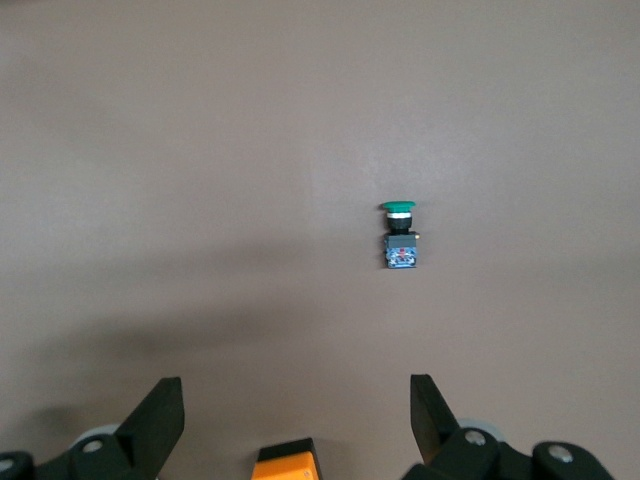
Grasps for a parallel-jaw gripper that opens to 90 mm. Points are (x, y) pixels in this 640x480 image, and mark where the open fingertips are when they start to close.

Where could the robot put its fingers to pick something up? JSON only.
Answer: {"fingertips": [[375, 234], [423, 233]]}

